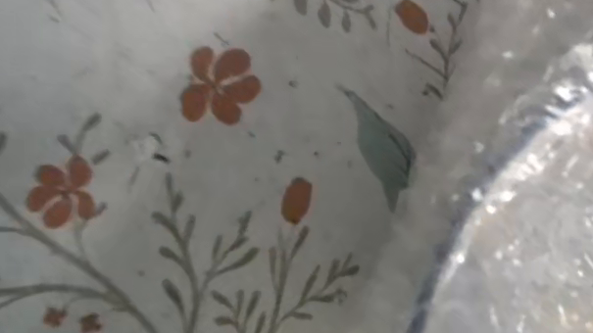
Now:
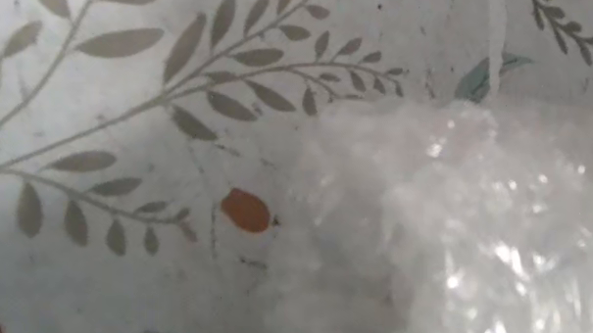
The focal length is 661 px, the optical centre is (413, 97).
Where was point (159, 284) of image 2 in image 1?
[349, 54]
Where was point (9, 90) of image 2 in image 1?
out of view
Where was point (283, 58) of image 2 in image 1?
out of view
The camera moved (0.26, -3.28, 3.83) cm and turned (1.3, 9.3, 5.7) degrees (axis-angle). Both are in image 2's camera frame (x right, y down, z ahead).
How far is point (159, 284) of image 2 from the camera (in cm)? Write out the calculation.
Match in image 1: (349, 54)
Lens distortion: small, but non-square pixels can throw off triangulation
Depth: about 11.1 cm
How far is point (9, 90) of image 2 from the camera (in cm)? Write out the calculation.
Match in image 1: out of view, so can't triangulate
Depth: about 10.2 cm
